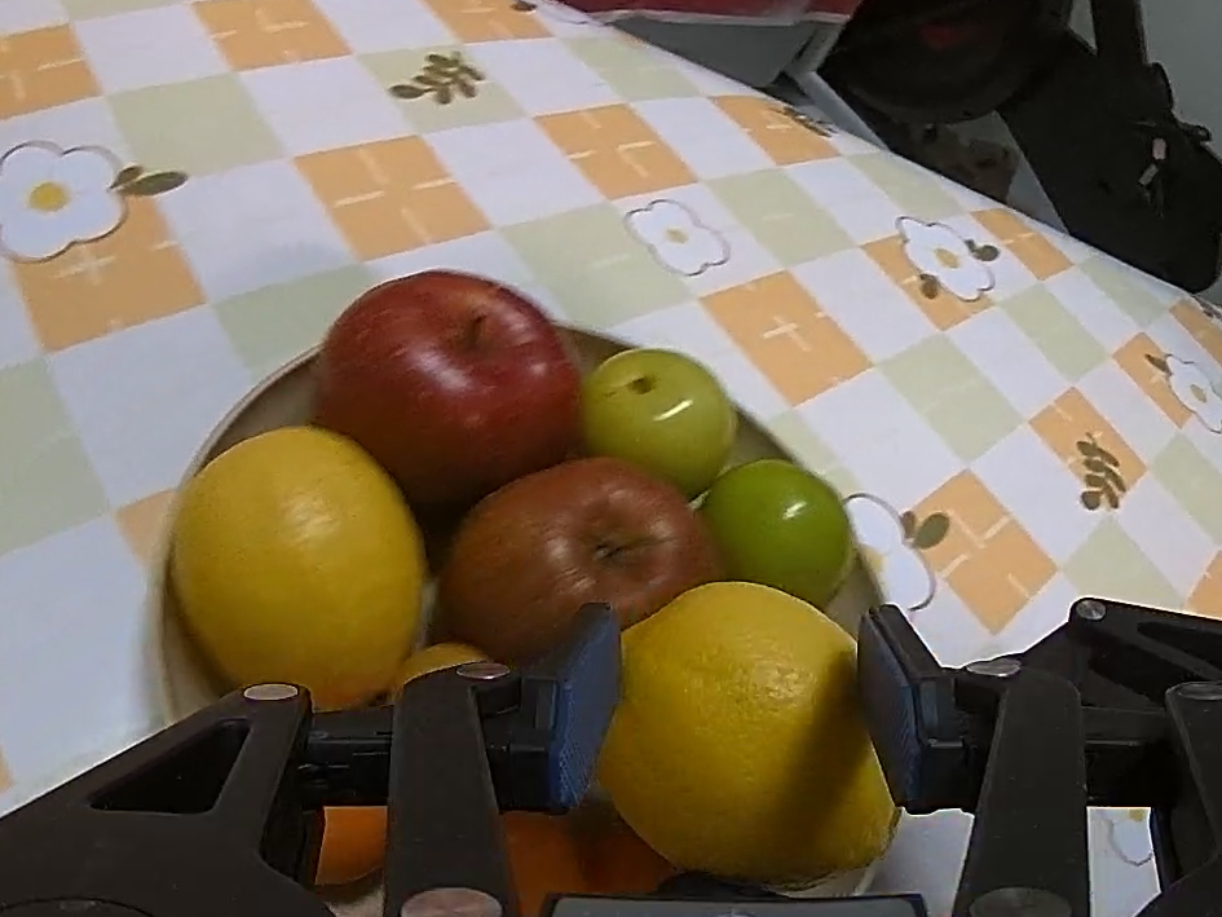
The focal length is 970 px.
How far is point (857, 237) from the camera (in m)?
0.44
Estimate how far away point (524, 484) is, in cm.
21.0
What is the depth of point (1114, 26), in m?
1.20
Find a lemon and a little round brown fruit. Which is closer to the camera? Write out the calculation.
Lemon: at (299, 555), depth: about 17.5 cm
Little round brown fruit: at (578, 532), depth: about 20.2 cm
Comparison: 17.5 < 20.2
Answer: lemon
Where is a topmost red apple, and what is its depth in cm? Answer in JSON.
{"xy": [442, 374], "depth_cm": 21.3}
